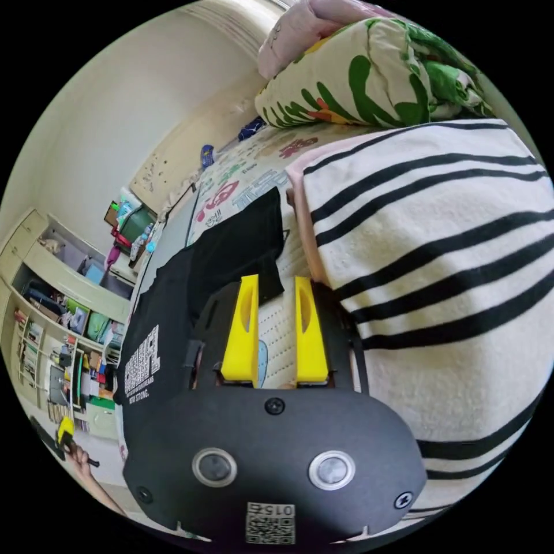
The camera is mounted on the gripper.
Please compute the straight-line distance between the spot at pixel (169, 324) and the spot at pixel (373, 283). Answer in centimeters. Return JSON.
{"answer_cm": 29.7}

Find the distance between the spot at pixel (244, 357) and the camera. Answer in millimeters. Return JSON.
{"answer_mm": 66}

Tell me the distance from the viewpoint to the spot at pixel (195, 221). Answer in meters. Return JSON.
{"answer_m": 0.466}

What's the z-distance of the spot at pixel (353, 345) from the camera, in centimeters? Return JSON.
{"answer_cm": 6.9}

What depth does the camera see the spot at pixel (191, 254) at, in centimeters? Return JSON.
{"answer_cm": 33.0}

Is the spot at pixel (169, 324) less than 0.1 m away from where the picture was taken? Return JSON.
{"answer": false}

